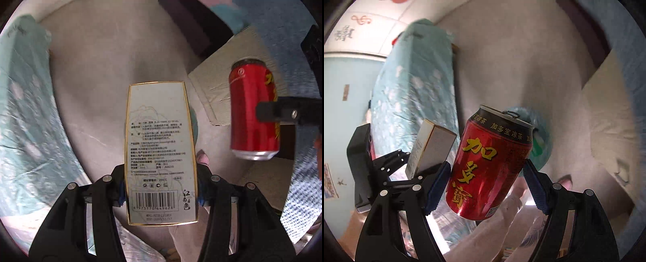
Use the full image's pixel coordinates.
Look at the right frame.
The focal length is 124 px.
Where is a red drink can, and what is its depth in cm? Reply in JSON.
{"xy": [495, 145], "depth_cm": 8.4}
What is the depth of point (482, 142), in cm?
8.6
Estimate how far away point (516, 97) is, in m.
0.682
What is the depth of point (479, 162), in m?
0.087
